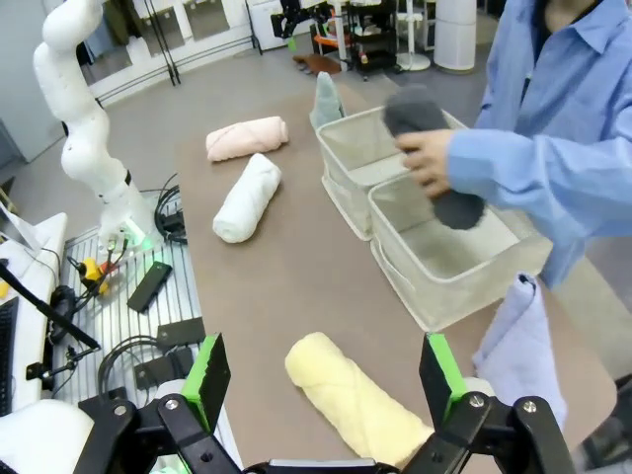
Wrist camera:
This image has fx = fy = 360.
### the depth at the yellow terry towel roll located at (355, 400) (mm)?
around 431 millimetres

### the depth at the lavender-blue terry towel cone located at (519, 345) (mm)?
around 392 millimetres

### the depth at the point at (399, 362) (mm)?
around 531 millimetres

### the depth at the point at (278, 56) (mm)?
around 3508 millimetres

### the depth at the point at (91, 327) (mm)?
around 821 millimetres

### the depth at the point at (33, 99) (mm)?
around 2809 millimetres

